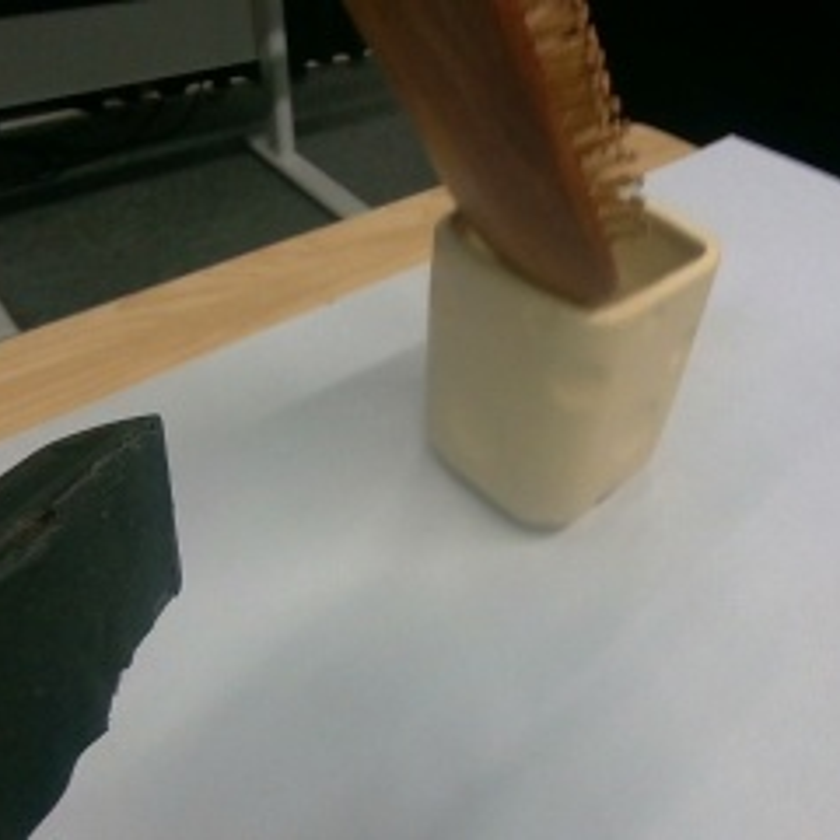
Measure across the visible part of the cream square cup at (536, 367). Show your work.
Physical size ≈ 9.8 cm
Edges: (428, 367), (684, 367)
Apparent size = 684 - 428 = 256 px
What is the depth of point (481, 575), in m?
0.294
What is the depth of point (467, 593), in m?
0.287
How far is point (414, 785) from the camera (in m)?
0.235
